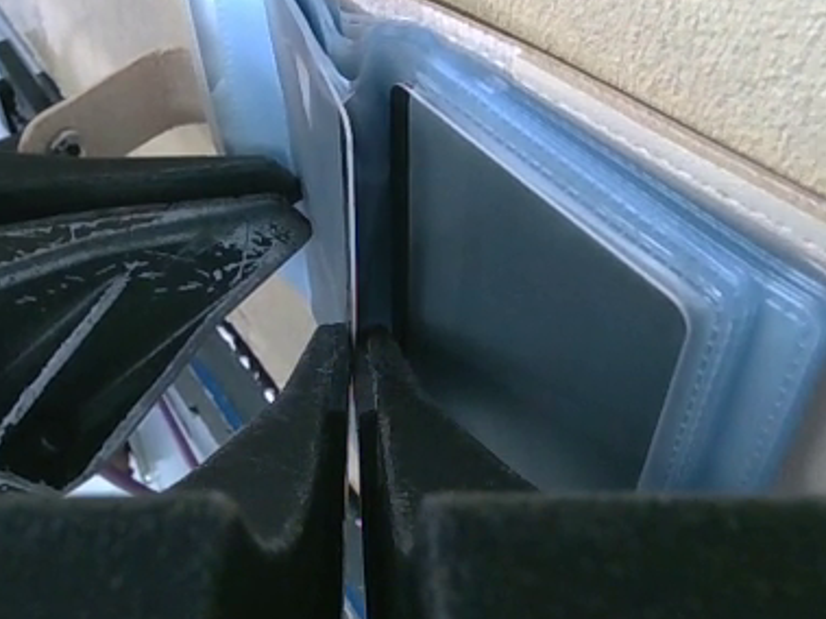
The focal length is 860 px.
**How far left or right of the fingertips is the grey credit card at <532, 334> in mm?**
right: 25 mm

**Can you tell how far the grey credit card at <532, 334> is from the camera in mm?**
120 mm

